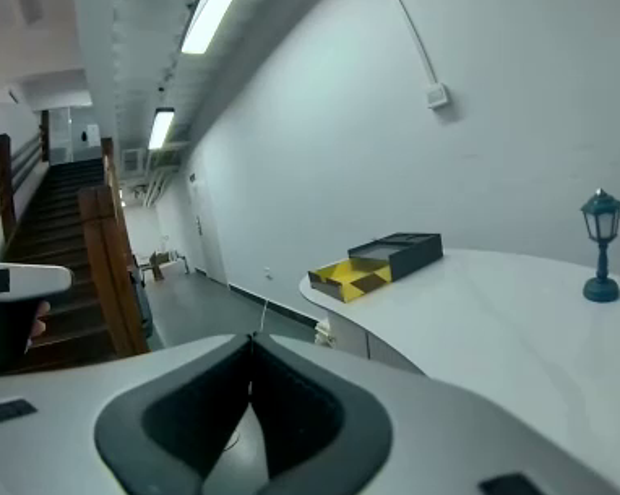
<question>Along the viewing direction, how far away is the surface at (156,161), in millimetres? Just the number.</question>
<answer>3573</answer>
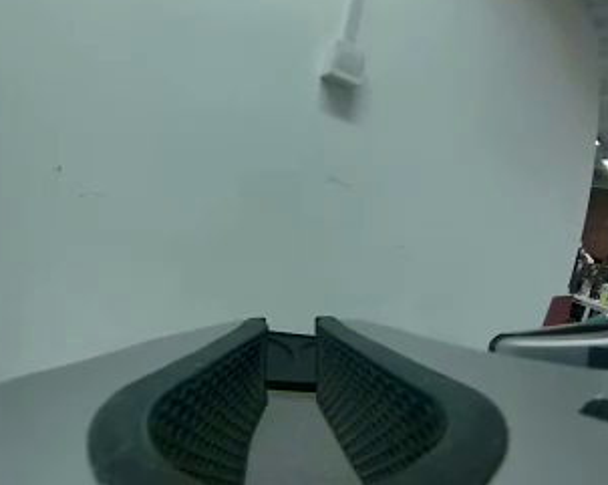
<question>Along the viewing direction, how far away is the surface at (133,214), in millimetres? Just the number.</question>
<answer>540</answer>
